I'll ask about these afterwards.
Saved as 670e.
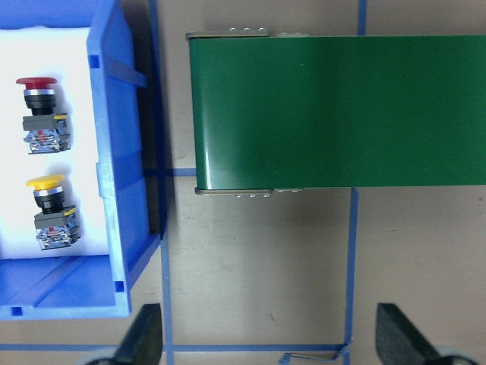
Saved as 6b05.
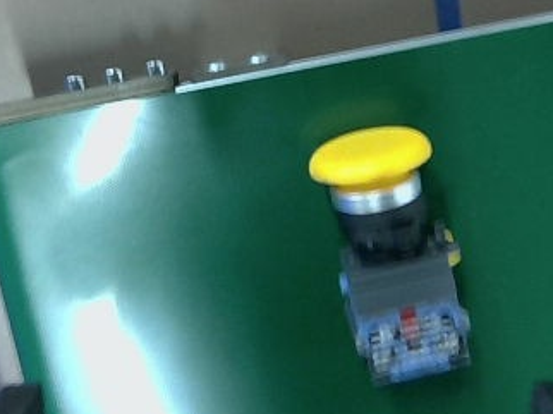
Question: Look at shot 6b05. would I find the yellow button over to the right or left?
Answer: right

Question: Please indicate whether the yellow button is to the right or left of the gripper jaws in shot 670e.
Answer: left

